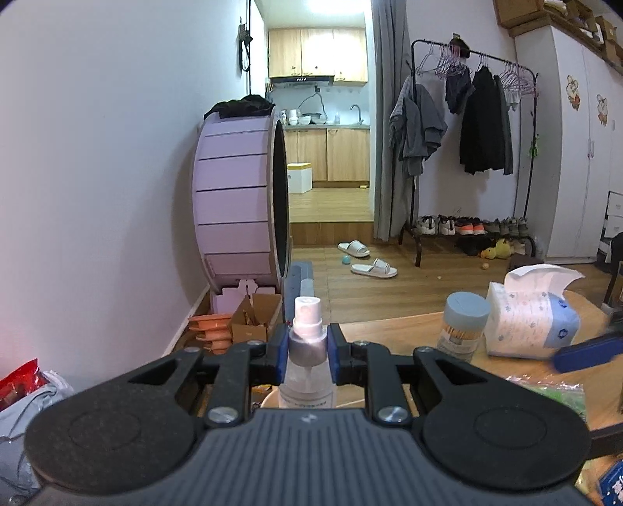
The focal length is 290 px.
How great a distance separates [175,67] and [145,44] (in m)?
0.239

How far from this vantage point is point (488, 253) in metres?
1.701

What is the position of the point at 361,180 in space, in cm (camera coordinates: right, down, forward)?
(63.1, -89.3, 329.8)

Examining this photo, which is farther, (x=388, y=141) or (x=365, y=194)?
(x=365, y=194)

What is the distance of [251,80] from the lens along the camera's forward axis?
83.65 inches

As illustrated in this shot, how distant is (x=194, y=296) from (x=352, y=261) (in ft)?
3.230

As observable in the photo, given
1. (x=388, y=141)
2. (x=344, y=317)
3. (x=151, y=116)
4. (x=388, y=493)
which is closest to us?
(x=388, y=493)

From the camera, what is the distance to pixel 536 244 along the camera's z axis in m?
1.619

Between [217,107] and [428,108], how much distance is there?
3.858 feet

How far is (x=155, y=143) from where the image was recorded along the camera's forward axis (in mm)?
798

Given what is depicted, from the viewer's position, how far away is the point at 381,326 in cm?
35.5

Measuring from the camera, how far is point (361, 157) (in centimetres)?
321.0

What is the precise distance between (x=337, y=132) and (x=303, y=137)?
40.6 cm

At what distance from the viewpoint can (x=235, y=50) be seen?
158.5 cm

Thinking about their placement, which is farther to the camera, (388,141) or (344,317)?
(388,141)

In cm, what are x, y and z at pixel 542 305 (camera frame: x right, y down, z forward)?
(27.5, 5.8, 25.0)

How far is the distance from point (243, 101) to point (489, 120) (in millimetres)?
1406

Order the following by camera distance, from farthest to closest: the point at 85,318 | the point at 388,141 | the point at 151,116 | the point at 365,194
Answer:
the point at 365,194, the point at 388,141, the point at 151,116, the point at 85,318

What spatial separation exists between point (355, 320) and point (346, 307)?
103mm

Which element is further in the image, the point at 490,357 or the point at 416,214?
the point at 416,214

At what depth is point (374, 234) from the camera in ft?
6.518

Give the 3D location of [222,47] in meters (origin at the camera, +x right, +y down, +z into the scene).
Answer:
(-0.503, -1.225, 1.310)

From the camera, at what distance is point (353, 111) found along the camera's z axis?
3.281 metres
